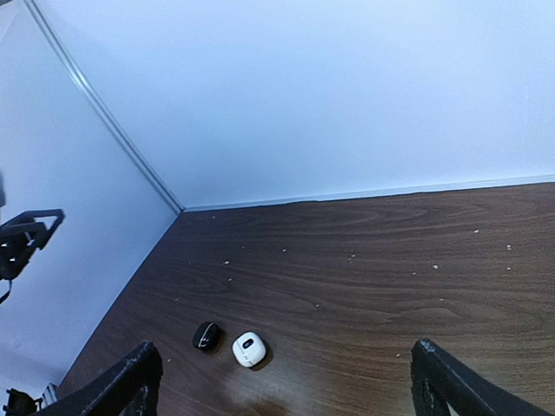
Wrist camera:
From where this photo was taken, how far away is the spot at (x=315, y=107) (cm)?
approx. 50.6 centimeters
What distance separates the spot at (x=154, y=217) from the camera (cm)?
approx. 92.4 centimeters
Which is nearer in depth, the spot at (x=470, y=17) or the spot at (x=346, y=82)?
the spot at (x=470, y=17)
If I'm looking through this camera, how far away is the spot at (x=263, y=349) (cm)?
approx. 38.9 centimeters
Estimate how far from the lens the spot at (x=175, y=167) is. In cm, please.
approx. 82.7 centimeters
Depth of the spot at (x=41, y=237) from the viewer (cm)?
approx. 28.7 centimeters
